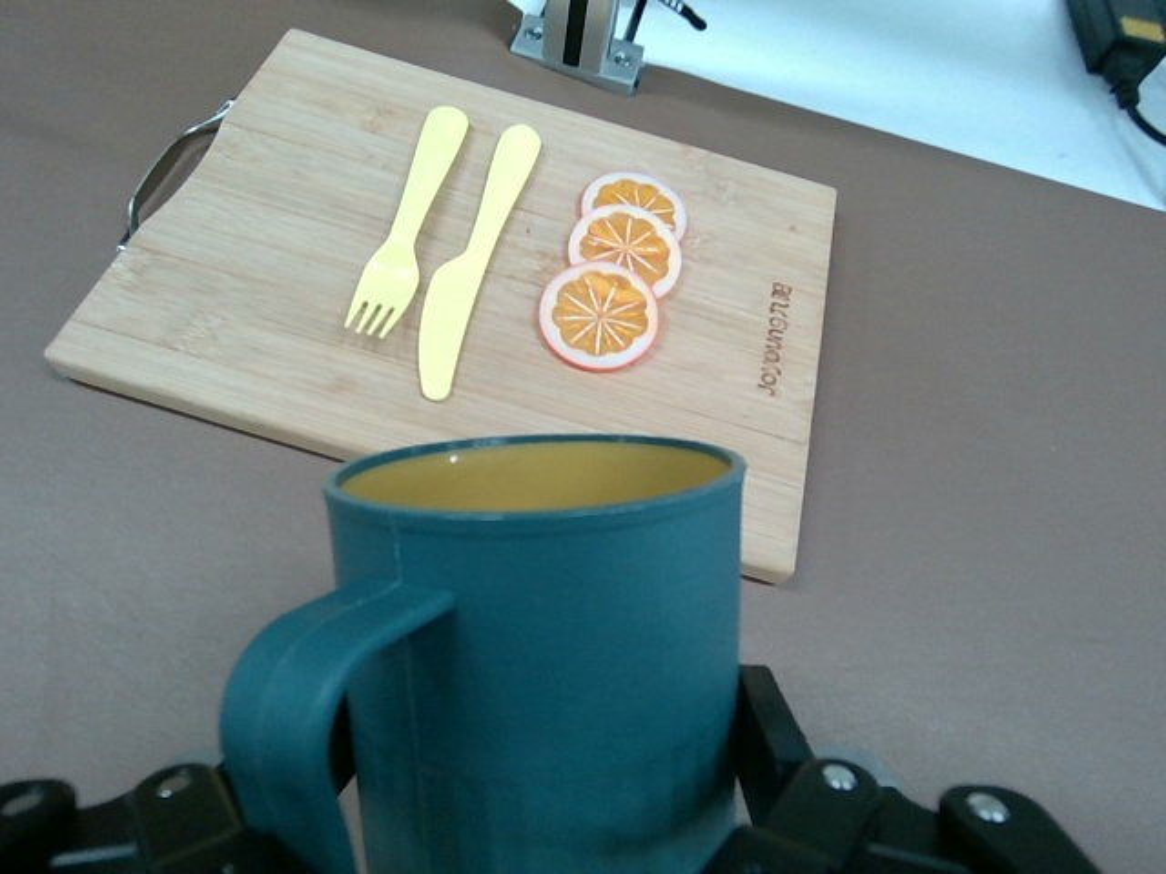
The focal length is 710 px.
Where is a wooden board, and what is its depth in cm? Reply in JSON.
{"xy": [212, 319], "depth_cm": 30.9}
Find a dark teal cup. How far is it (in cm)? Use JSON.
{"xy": [523, 632], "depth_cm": 10.2}
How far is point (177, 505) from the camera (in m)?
0.287
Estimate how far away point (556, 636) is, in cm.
10.2
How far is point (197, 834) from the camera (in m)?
0.096
